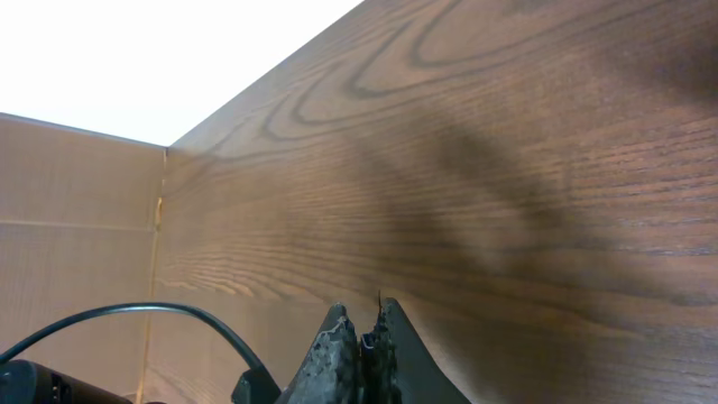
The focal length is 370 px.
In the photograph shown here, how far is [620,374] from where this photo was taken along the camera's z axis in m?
0.209

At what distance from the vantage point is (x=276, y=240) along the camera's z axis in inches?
19.90

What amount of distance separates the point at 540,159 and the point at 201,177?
672 millimetres

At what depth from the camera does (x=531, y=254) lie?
25.5 cm

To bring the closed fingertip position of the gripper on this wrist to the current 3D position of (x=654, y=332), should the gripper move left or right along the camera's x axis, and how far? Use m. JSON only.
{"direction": "right", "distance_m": 0.167}

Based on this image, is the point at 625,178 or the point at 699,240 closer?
the point at 699,240

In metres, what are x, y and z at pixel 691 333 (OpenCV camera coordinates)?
(0.177, 0.070, 0.190)

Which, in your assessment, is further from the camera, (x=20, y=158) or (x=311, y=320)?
(x=20, y=158)

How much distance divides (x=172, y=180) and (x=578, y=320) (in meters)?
0.914

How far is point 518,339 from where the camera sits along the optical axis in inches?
9.95

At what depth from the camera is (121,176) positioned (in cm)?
89.4

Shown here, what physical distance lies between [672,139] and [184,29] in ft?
1.725

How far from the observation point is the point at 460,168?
1.005 ft

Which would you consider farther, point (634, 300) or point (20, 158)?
point (20, 158)

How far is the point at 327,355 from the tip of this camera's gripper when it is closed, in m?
0.025

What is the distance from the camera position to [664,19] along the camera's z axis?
0.217 meters

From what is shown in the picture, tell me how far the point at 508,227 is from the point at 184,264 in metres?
0.688

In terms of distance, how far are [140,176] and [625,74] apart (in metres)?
1.001

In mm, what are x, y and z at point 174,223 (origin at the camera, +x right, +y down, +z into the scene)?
(-422, 55, 845)

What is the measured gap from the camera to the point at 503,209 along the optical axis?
0.900 feet

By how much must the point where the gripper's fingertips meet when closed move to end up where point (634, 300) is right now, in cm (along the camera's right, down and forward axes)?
(16.2, 2.3, 11.4)

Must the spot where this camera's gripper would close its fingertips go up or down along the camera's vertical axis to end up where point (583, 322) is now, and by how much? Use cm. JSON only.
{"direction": "down", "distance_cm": 4.2}

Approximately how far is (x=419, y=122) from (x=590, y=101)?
14.4 centimetres

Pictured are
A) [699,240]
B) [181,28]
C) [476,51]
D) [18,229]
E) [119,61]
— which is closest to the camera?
[699,240]

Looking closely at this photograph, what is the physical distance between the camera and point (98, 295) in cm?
83.2

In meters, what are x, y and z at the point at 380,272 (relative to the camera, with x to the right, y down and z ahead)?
(0.025, 0.070, 0.356)

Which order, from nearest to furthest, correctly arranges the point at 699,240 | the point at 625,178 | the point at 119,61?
the point at 699,240
the point at 625,178
the point at 119,61
